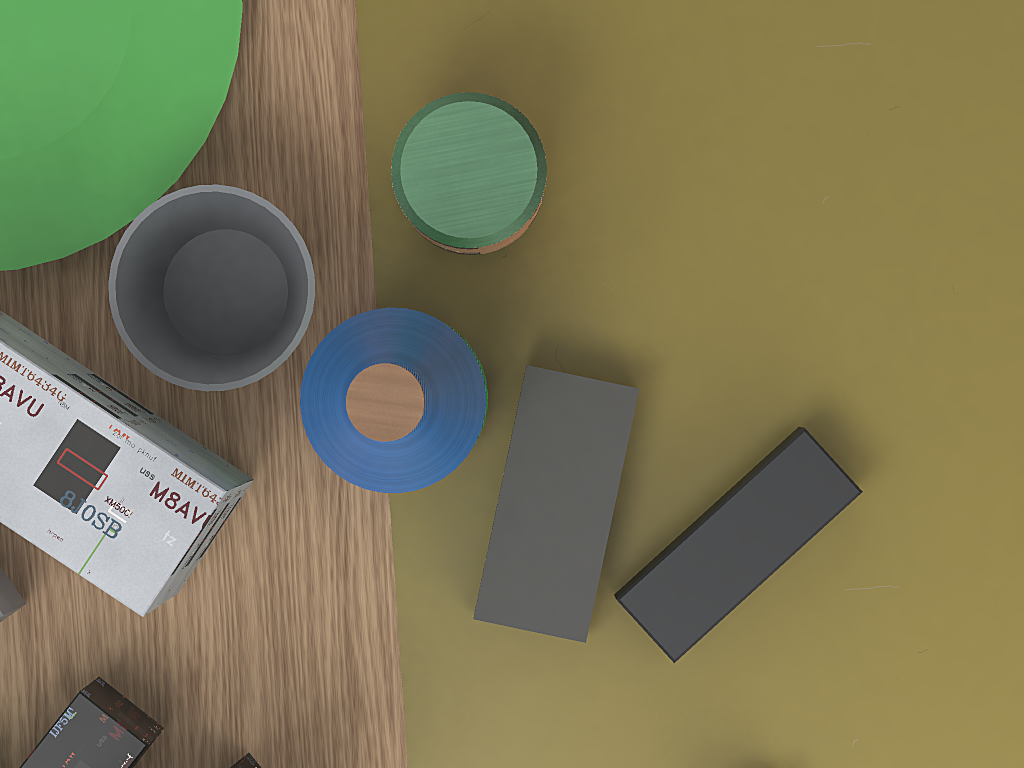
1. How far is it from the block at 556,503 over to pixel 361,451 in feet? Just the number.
0.7
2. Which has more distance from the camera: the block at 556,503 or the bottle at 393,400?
block
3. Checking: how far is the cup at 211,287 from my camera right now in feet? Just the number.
6.7
